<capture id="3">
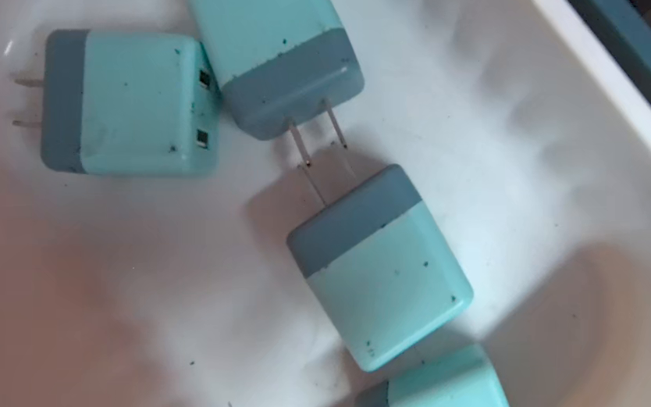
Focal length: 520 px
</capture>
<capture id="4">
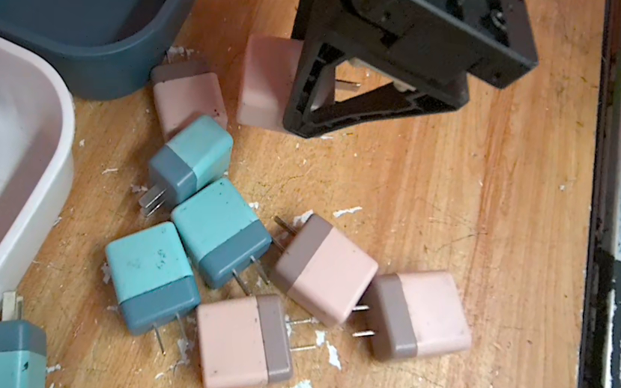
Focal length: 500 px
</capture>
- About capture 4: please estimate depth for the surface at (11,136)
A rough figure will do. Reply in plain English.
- It's about 29 centimetres away.
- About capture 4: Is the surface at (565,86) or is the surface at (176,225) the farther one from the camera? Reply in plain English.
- That's the surface at (565,86).
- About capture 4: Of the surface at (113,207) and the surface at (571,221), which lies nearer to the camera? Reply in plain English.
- The surface at (113,207), it seems.
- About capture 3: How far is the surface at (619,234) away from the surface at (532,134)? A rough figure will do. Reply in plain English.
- Roughly 4 centimetres in a straight line.
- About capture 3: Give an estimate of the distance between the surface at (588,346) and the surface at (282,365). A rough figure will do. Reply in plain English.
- Roughly 10 centimetres.
